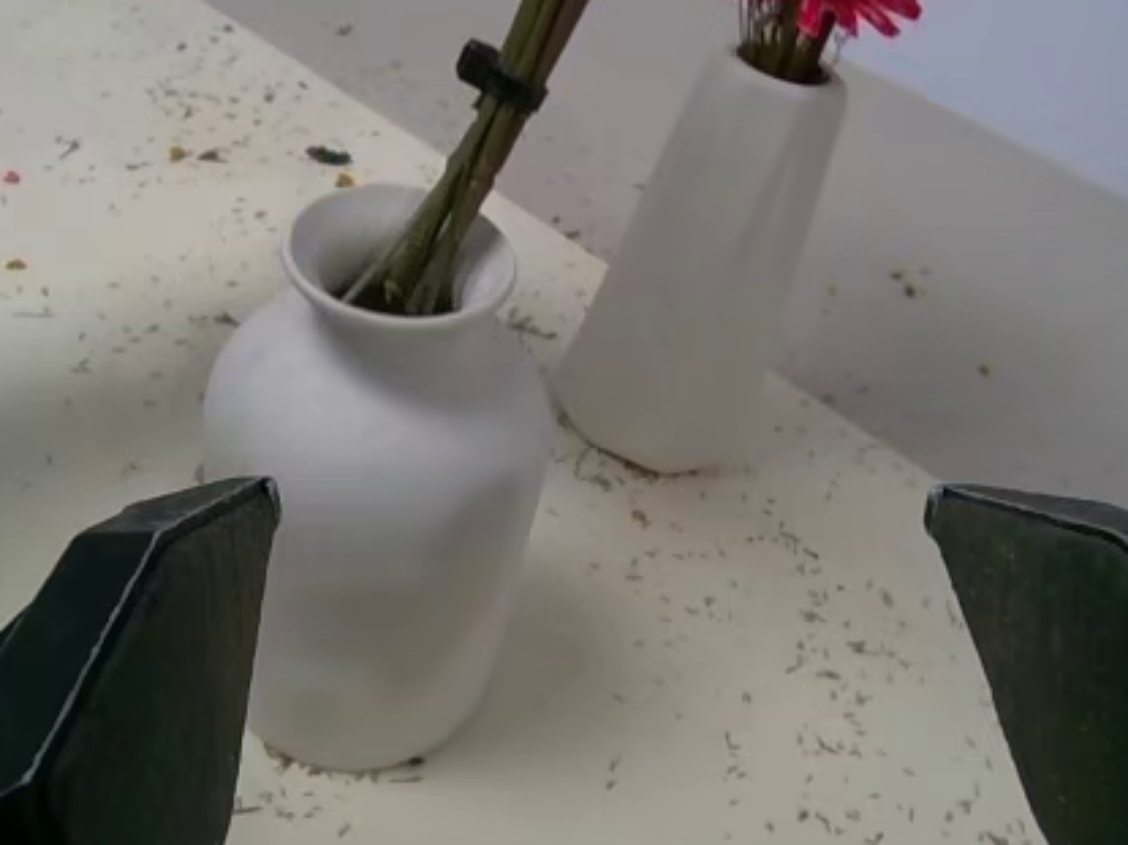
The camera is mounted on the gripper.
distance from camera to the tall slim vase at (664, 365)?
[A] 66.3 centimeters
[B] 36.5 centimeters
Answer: [B]
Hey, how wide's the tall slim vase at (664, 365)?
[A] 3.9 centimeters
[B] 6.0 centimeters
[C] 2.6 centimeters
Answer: [B]
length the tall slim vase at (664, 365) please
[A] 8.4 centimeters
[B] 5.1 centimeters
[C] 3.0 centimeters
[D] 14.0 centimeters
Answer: [D]
